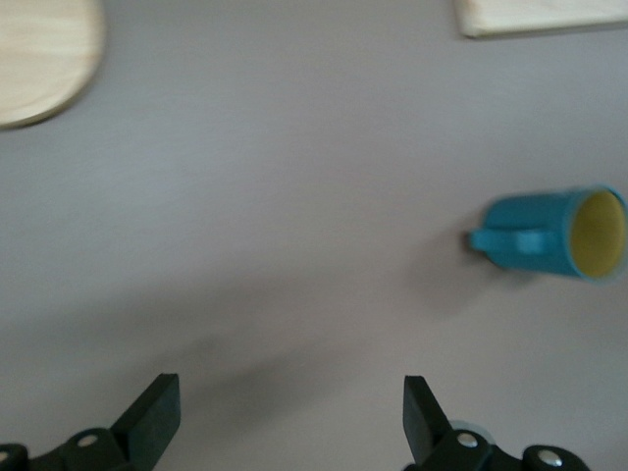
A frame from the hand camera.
1. If you guide a person facing the camera toward the cup located at [567, 233] by clock directions, with 12 straight ahead, is it closer to 9 o'clock or 3 o'clock?
9 o'clock
2. Sorting the image centre and the cup located at [567, 233] by x descending, which comes first, the centre or the object?
The object
